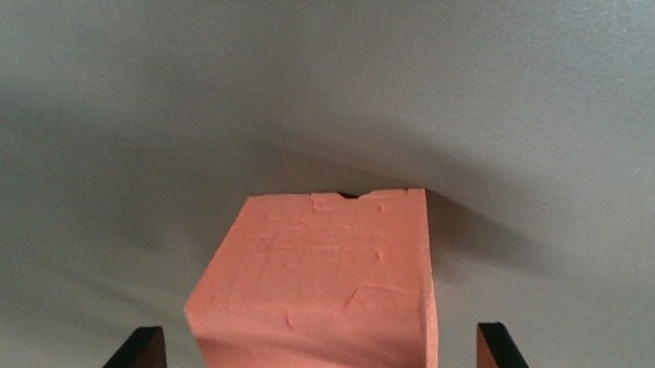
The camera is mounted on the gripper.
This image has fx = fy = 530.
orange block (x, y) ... (326, 341)
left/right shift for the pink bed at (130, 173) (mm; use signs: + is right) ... pink bed not visible
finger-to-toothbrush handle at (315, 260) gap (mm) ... no toothbrush handle visible
